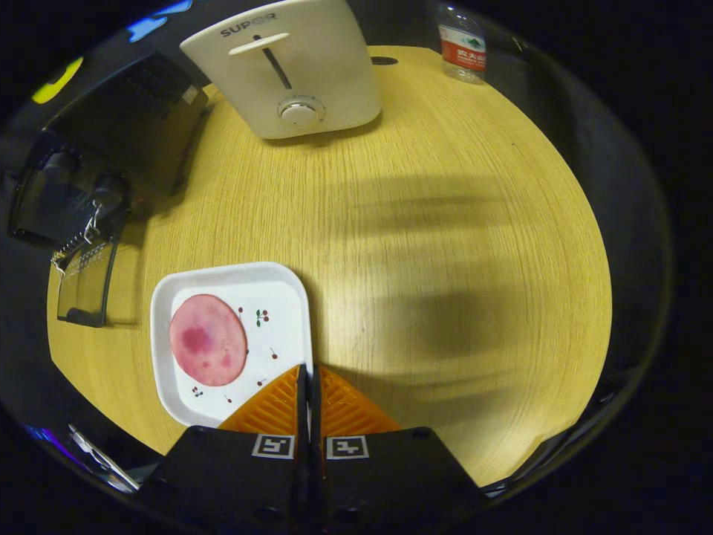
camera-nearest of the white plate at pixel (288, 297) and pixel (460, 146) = white plate at pixel (288, 297)
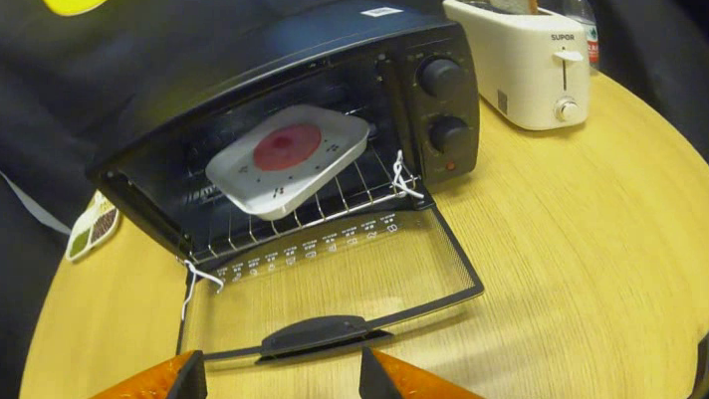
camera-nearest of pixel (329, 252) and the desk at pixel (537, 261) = desk at pixel (537, 261)
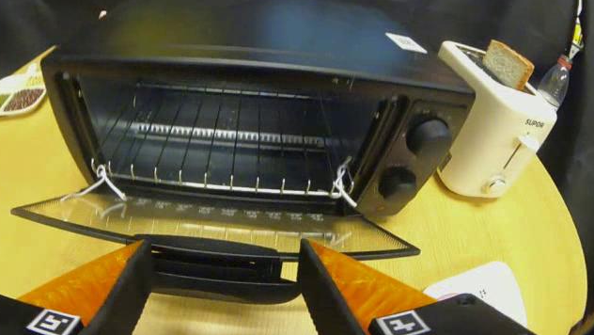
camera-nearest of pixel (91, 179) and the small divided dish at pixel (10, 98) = pixel (91, 179)
